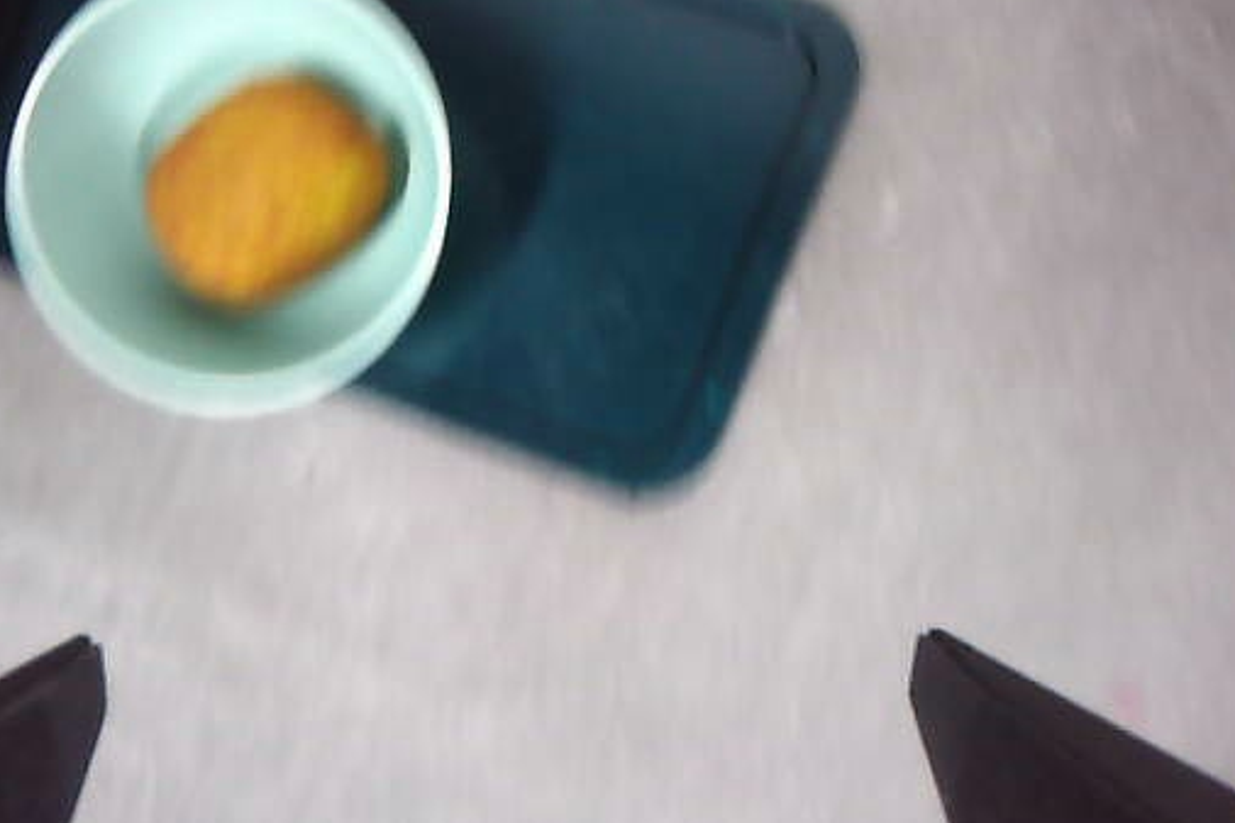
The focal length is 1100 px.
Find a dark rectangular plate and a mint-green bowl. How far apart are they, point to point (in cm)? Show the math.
Dark rectangular plate: pixel (648, 103), depth ≈ 33.9 cm
Mint-green bowl: pixel (198, 23), depth ≈ 31.1 cm
Difference across the image ≈ 13.1 cm
Depth difference = 33.9 - 31.1 = 2.8 cm
Straight-line distance = √(difference across the image² + depth difference²) = √(13.1² + 2.8²) = 13.4 cm
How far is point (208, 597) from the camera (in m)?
0.358
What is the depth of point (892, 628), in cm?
33.9
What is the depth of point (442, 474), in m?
0.351
